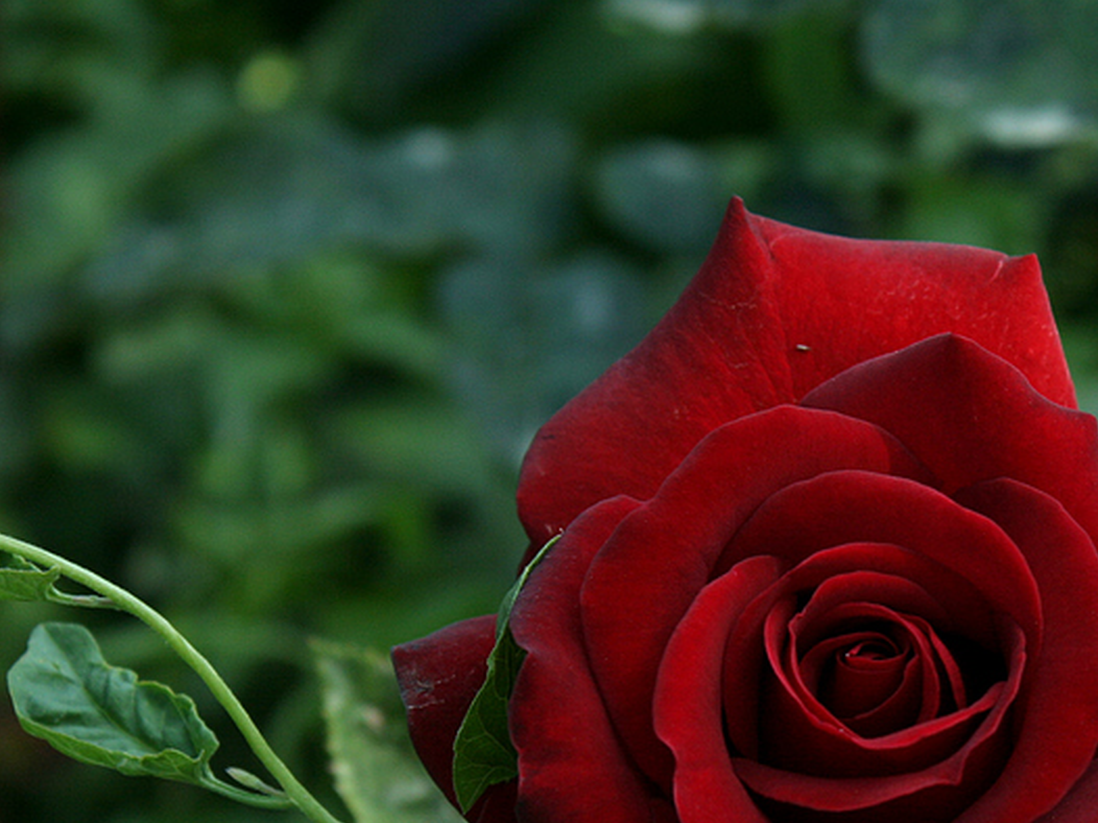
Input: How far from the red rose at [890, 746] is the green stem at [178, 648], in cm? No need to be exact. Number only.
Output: 7
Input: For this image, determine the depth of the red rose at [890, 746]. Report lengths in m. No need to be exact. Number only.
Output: 0.22
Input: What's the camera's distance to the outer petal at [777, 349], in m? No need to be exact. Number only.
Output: 0.24
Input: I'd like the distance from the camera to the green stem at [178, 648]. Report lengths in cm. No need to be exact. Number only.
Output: 23
